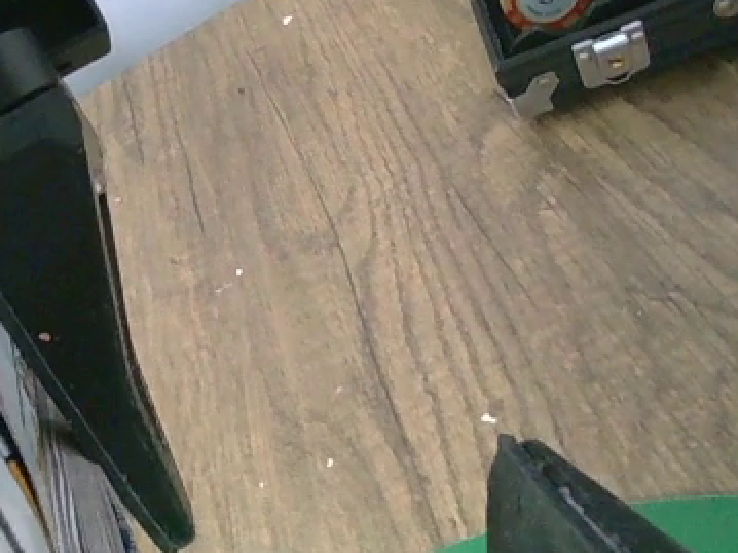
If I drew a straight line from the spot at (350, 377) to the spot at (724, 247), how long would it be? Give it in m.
0.145 m.
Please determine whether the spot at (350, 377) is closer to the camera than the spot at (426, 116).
Yes.
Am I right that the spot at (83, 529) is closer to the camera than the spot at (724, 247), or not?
Yes.
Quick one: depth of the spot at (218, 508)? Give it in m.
0.322 m.
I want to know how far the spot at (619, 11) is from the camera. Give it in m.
0.324 m.
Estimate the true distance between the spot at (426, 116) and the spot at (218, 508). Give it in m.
0.206 m.
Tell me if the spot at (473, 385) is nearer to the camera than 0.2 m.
No.
